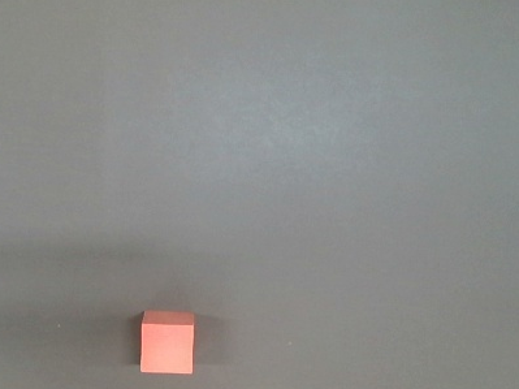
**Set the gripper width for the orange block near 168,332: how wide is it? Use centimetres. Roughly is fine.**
6 cm

